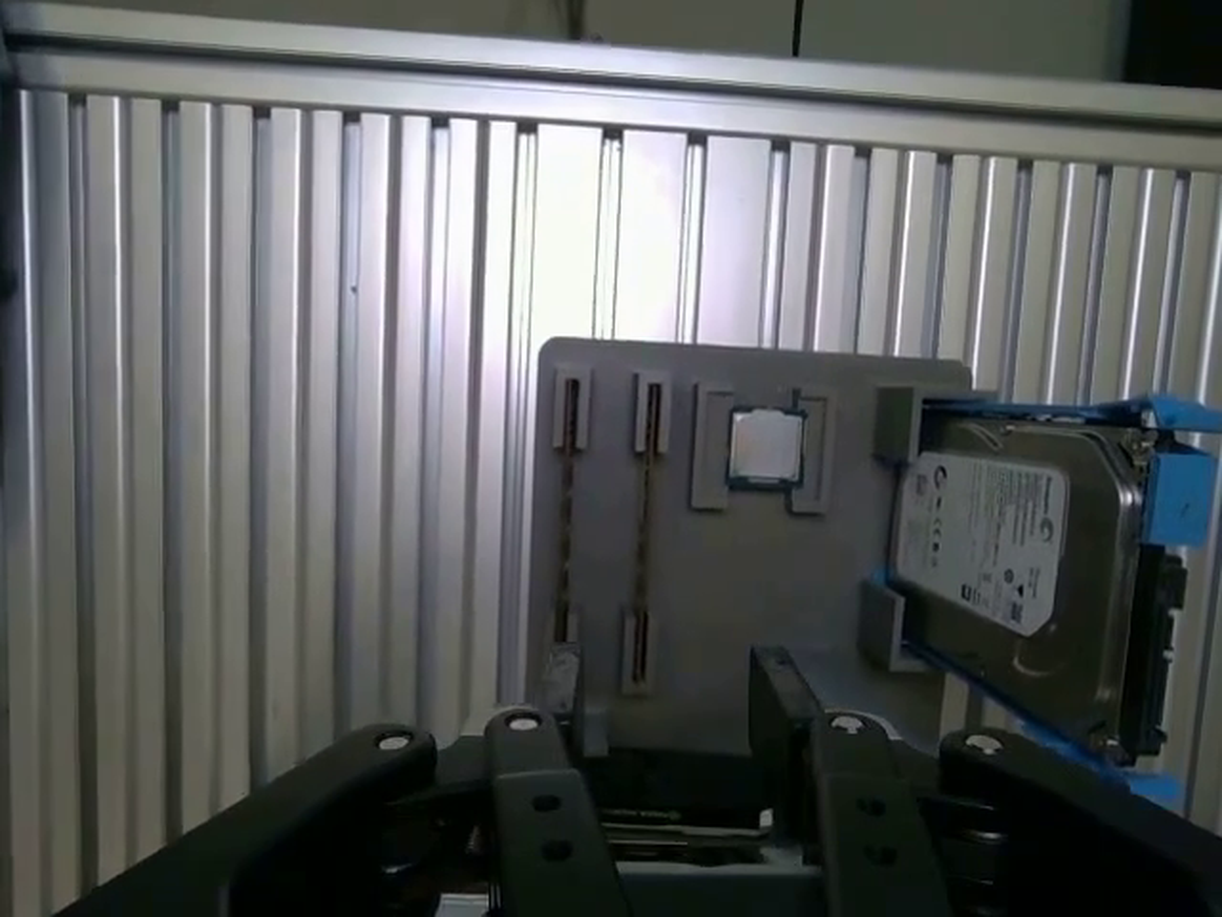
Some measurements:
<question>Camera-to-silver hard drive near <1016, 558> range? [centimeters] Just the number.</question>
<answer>26.2</answer>
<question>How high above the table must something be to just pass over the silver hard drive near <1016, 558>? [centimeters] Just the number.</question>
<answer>15.1</answer>
